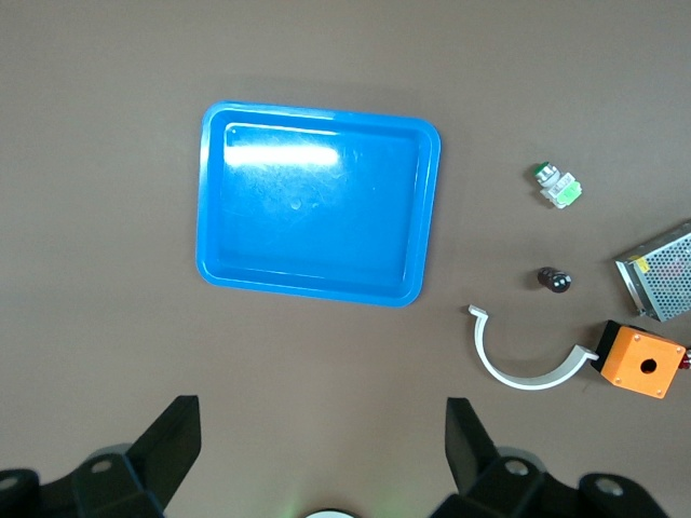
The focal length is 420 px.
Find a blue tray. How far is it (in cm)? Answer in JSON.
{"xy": [317, 196], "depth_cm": 61.6}
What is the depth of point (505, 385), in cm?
64.7
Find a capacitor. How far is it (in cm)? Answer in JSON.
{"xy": [555, 280], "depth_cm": 57.2}
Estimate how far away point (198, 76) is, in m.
0.60
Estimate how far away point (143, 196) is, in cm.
63.6
